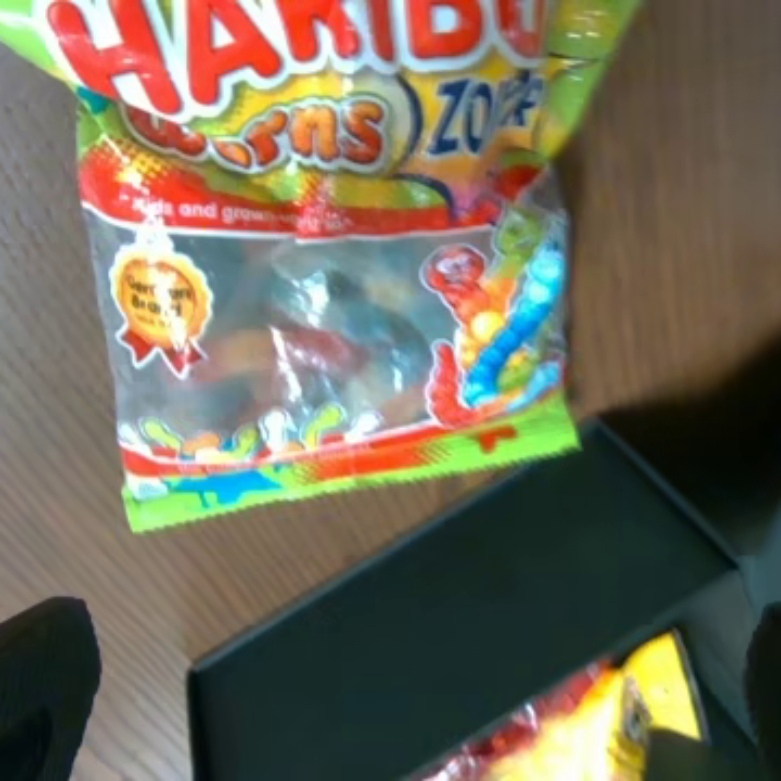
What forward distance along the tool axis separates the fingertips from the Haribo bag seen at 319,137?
8.3 centimetres

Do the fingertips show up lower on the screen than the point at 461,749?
No

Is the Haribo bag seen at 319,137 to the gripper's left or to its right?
Left

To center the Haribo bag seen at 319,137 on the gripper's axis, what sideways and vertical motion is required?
Left by 1.9 centimetres and up by 5.5 centimetres

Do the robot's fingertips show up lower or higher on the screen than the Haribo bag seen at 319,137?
Lower

